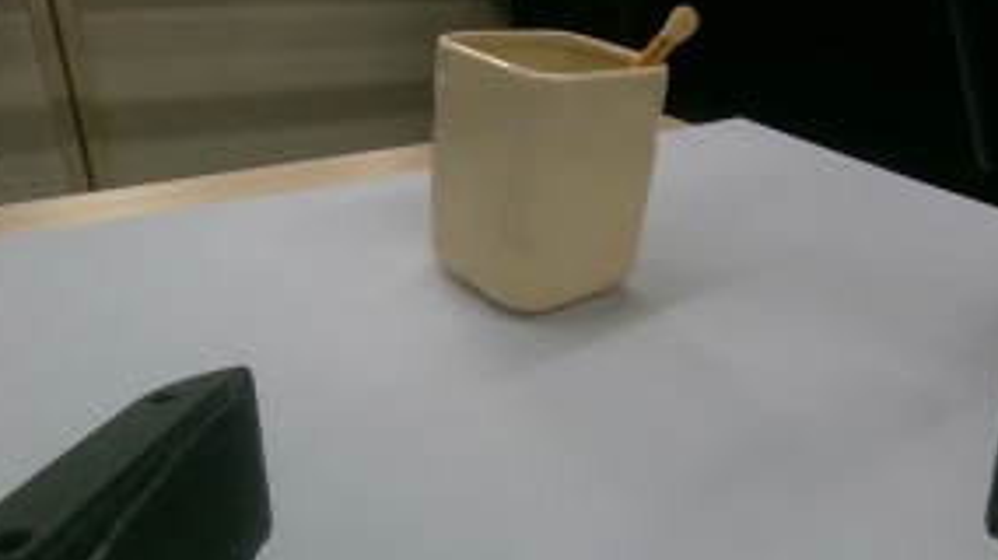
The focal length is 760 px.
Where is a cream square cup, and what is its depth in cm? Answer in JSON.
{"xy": [548, 103], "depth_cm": 29.3}
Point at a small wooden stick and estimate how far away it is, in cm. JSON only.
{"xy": [681, 22], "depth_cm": 32.1}
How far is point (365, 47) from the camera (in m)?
1.640
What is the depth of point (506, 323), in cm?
34.6
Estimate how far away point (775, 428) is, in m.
0.300
